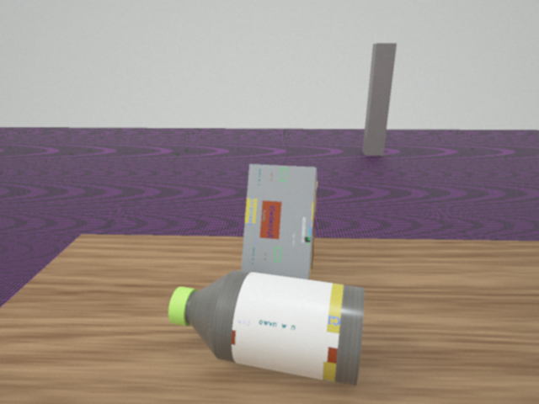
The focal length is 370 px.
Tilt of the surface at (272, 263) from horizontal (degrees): 63
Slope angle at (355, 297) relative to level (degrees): 3
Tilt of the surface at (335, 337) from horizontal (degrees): 56
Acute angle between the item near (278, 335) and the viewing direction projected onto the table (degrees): 76
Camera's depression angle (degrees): 22
